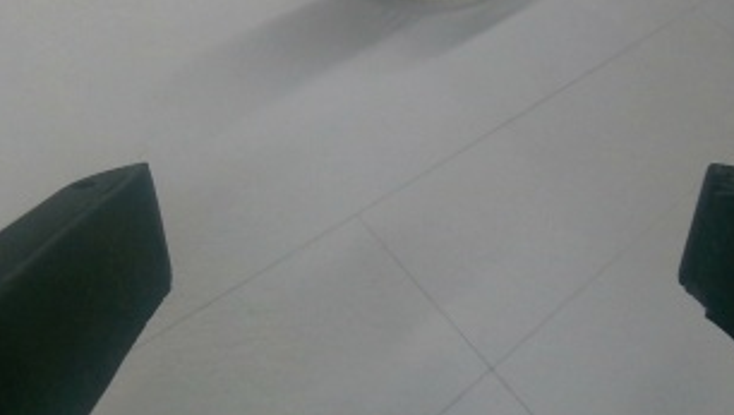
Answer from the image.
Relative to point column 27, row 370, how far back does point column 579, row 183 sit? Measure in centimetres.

Something like 21.0 cm.

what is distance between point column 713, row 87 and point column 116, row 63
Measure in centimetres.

I get 35.5 cm.

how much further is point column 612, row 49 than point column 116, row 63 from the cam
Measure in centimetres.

Estimated 4.5 cm.

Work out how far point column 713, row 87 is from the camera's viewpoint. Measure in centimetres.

About 32.2 cm from the camera.

